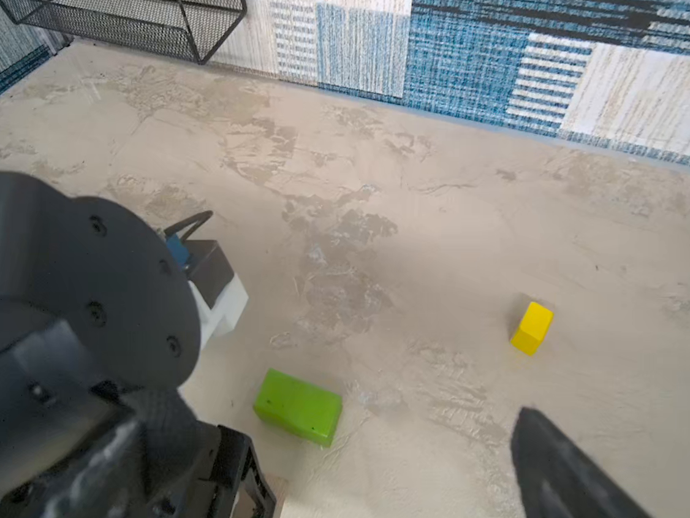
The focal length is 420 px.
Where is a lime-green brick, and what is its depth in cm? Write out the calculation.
Position in the image: (291, 403)
Edges: (259, 391), (337, 423)
Span in pixels = sqrt((337 - 259)**2 + (423 - 391)**2) = 84 px
Physical span ~ 6.2 cm
Depth = focal length * physical span / span in pixels = 420 * 6.2 / 84 = 31.0 cm
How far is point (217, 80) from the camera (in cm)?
62.8
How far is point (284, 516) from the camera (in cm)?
29.0
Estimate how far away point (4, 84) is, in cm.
71.1
